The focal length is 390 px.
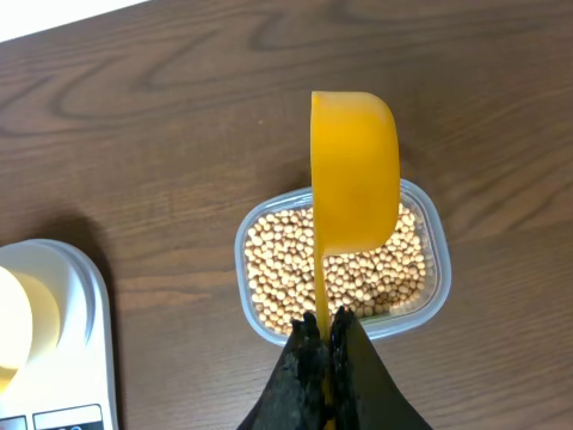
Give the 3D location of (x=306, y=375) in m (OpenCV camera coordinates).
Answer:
(0.004, 0.030, 0.072)

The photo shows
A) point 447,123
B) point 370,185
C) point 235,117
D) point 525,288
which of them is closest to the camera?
point 370,185

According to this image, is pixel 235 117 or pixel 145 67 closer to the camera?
pixel 235 117

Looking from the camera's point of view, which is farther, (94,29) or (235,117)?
(94,29)

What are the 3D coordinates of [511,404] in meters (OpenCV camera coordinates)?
(0.191, 0.160, 0.312)

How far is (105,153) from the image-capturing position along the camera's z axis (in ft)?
1.426

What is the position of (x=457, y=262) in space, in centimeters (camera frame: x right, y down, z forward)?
(15.7, 4.3, 34.2)

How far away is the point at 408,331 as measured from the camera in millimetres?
340

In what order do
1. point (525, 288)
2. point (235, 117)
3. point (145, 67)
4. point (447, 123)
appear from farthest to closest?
1. point (145, 67)
2. point (235, 117)
3. point (447, 123)
4. point (525, 288)

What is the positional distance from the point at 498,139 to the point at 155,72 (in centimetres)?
37.0

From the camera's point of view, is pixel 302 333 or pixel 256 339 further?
pixel 256 339

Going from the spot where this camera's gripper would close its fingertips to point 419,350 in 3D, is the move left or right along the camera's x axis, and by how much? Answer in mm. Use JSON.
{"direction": "right", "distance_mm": 111}

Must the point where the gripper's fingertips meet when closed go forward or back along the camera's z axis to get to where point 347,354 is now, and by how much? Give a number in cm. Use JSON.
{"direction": "back", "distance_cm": 2.2}

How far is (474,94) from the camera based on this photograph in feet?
1.209

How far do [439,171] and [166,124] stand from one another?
289mm

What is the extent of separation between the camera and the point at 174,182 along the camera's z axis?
412mm

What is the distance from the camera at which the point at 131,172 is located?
0.424 meters

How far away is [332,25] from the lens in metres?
0.413

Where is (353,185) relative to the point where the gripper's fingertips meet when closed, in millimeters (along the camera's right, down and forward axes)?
(11, -42, 9)

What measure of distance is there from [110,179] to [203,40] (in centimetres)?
18.5

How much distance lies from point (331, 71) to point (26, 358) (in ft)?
1.220

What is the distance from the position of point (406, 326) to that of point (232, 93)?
294 millimetres

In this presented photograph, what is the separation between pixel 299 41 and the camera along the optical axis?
1.368ft

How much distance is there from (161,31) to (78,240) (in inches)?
9.86

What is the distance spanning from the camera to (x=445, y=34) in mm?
386

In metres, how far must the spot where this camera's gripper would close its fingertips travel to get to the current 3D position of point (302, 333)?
0.008

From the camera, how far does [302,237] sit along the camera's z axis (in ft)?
1.018
